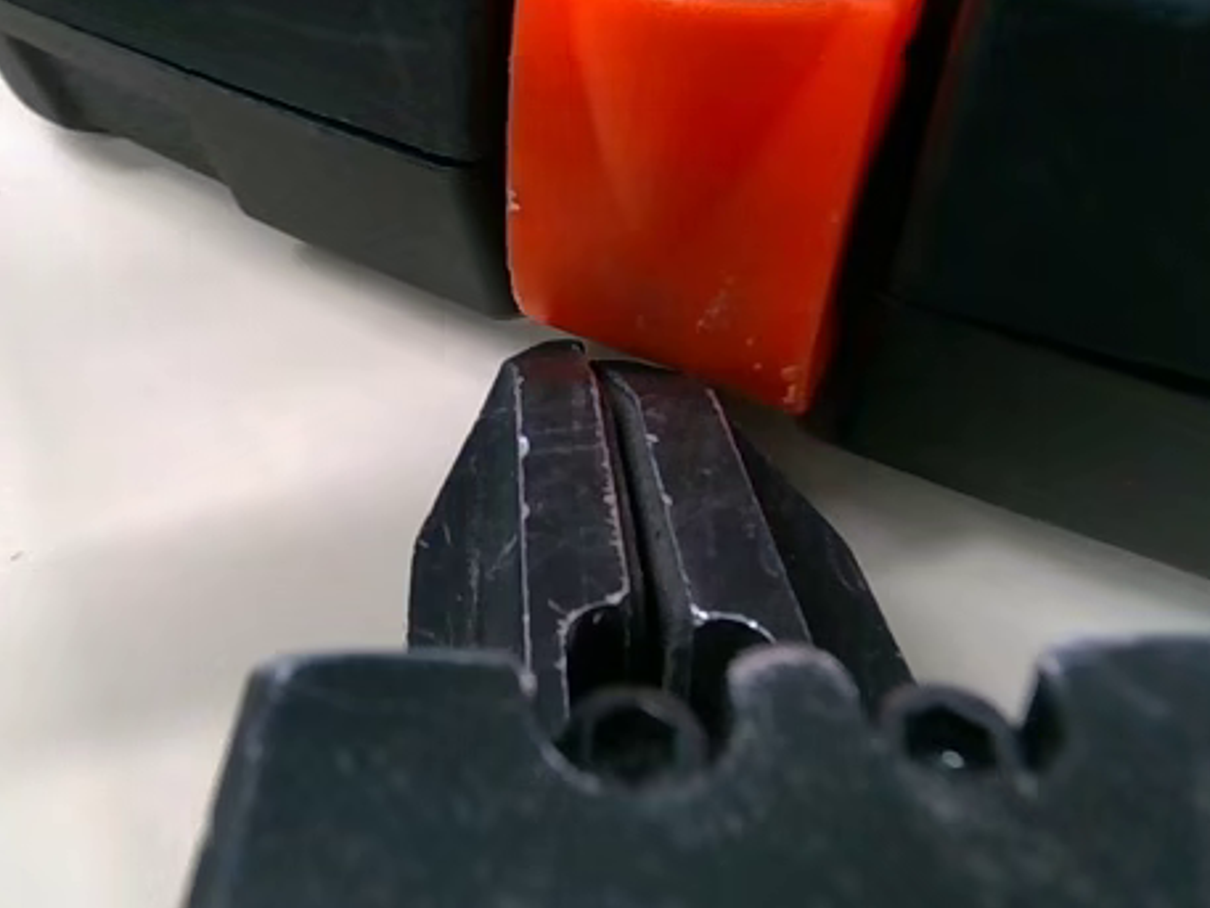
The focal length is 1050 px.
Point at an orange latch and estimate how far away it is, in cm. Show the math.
Pixel: (702, 176)
Edge pixels: (508, 93), (861, 188)
Apparent size = √((861 − 508)² + (188 − 93)²) = 366 px
Real size ≈ 2.7 cm
Distance = focal length × real size ÷ apparent size = 1050 × 2.7 ÷ 366 = 7.7 cm
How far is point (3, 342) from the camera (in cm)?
12.2
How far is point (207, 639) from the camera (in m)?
0.10
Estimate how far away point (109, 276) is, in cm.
12.8
